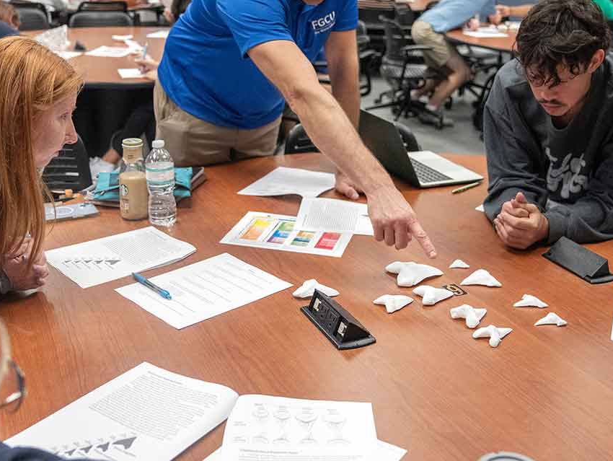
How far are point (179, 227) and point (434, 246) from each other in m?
0.66

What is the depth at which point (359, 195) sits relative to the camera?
226 centimetres

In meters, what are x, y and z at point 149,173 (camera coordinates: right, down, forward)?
(-0.41, -0.15, 2.00)

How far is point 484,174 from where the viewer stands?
247 cm

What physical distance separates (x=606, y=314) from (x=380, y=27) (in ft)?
21.4

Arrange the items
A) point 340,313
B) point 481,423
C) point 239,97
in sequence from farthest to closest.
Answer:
point 239,97, point 340,313, point 481,423

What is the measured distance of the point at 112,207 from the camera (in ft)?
6.94

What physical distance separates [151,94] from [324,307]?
2817mm

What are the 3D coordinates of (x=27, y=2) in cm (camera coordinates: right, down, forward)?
(-245, -200, 654)

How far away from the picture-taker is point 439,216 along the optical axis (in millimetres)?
2116

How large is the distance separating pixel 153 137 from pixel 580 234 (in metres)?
2.81

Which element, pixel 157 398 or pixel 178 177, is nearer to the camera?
pixel 157 398

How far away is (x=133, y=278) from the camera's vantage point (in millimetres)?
1704

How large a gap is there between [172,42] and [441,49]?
13.9 ft

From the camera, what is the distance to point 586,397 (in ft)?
4.27

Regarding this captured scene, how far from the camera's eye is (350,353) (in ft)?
4.69

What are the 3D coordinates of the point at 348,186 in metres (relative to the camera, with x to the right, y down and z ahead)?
(0.12, -0.13, 2.24)

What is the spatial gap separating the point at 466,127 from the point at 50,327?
5358 millimetres

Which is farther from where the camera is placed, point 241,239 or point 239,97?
point 239,97

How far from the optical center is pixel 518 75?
6.70 feet

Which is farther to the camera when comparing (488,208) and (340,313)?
(488,208)

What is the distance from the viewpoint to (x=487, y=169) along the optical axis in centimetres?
225

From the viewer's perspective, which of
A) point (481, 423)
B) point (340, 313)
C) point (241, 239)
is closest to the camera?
point (481, 423)
